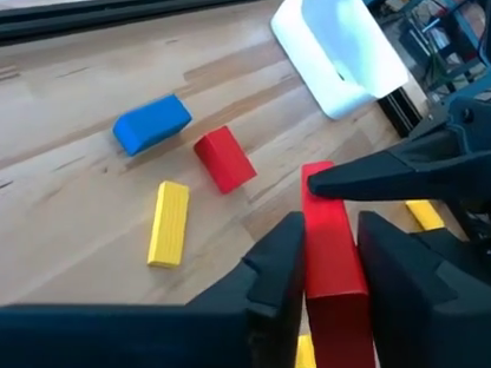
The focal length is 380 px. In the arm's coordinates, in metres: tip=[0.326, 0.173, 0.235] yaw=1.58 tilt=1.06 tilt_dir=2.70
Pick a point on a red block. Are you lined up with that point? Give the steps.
Red block: at (332, 274)
Spot straight below the gripper: (329, 234)
Offset right in the picture ≈ -0.006 m
Offset up in the picture ≈ -0.015 m
Picture right, in the arm's axes = (cos(yaw), sin(yaw)) = (cos(1.58), sin(1.58)) = (-0.009, 1.000)
Picture up, in the arm's axes = (-sin(yaw), cos(yaw)) = (-1.000, -0.009)
Move = offset right * picture right + offset up * picture up = -0.006 * (-0.009, 1.000) + (-0.015) * (-1.000, -0.009) = (0.015, -0.006) m
Target = tip + move = (0.326, 0.173) + (0.015, -0.006) = (0.341, 0.167) m
Distance to move = sqrt(0.015^2 + (-0.006)^2) = 0.016 m
Lined up (within 0.02 m)? 0.016 < 0.02, so yes
